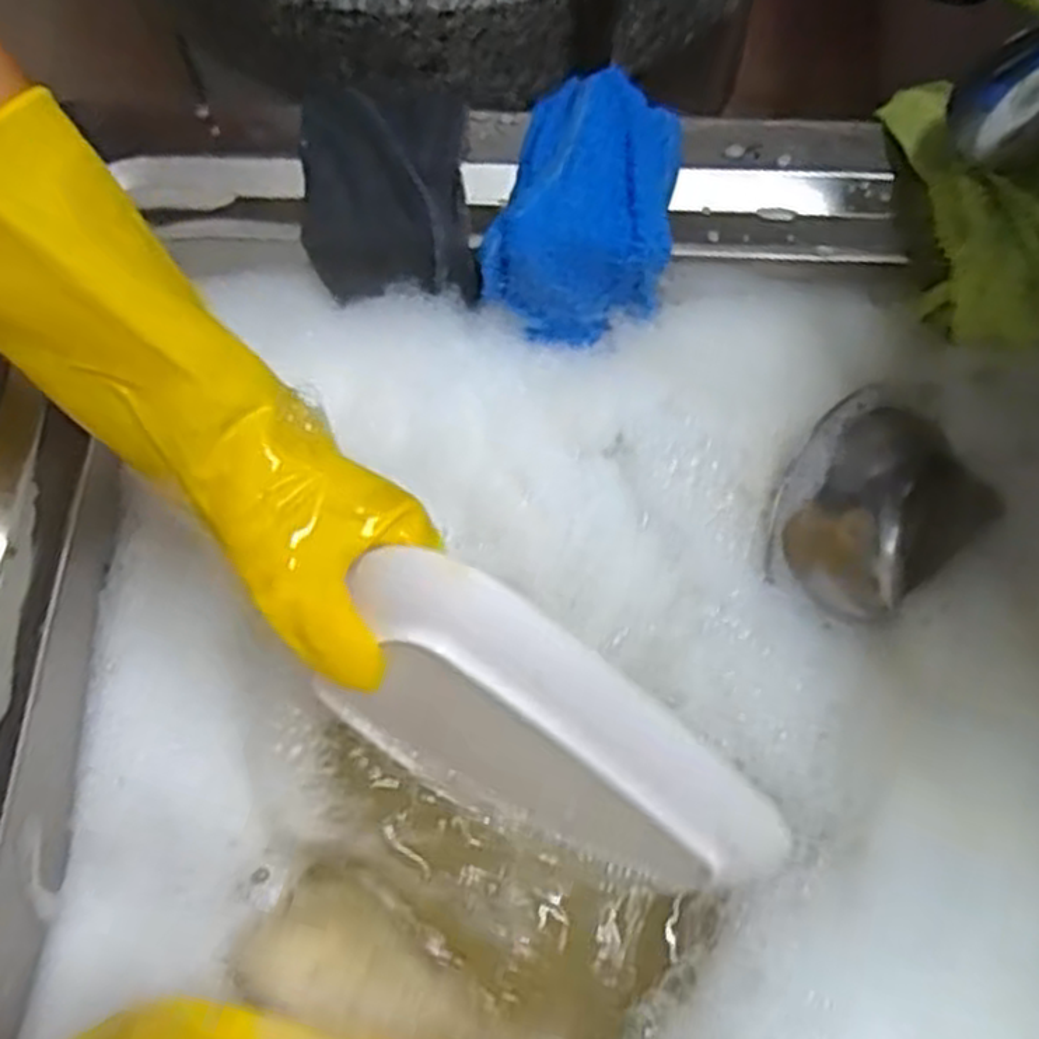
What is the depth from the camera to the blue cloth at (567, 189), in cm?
48.4
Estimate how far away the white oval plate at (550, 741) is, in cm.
40.4
